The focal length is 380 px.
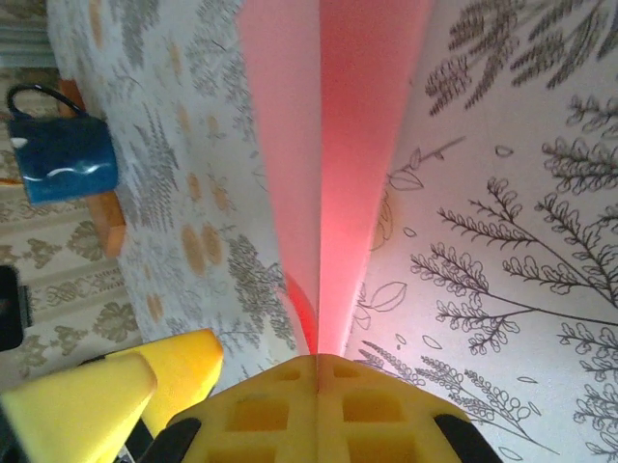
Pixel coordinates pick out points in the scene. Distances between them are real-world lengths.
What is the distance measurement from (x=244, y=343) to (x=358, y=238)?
149 mm

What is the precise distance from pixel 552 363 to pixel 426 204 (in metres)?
0.052

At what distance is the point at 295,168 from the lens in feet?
0.490

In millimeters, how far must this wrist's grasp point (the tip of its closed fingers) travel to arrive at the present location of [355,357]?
67

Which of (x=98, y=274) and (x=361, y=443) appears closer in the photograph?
(x=361, y=443)

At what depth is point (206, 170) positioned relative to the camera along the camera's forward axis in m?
0.227

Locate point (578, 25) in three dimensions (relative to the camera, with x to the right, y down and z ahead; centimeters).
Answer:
(5.2, -4.0, 7.3)

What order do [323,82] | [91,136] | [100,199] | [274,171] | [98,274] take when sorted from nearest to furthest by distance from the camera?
[323,82], [274,171], [91,136], [100,199], [98,274]

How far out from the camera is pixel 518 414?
0.104 metres

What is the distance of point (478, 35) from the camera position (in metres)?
0.087

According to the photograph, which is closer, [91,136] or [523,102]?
[523,102]

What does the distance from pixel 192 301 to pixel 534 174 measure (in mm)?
288

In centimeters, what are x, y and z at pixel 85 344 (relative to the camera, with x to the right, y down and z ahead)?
(-36.1, 18.1, 59.5)

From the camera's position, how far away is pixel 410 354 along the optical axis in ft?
0.429

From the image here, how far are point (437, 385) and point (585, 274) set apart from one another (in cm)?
6.2

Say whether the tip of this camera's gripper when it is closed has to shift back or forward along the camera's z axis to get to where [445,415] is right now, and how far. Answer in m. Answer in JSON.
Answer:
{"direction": "back", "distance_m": 0.031}

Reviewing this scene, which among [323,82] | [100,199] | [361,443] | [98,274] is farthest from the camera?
[98,274]

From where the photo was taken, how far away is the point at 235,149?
7.60 inches

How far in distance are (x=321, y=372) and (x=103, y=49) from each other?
1.239ft

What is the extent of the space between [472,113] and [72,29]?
490mm

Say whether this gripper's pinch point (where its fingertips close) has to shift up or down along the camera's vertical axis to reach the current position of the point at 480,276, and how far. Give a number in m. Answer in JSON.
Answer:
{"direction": "up", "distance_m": 0.023}

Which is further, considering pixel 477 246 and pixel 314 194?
pixel 314 194

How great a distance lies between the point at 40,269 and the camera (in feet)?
1.894

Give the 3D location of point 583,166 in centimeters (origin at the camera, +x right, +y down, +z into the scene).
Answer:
(5.7, -1.3, 7.8)

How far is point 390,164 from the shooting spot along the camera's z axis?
117mm

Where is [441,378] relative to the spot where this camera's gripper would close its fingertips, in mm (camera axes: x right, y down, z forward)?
(41, 13, 29)

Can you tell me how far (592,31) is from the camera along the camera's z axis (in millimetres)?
71
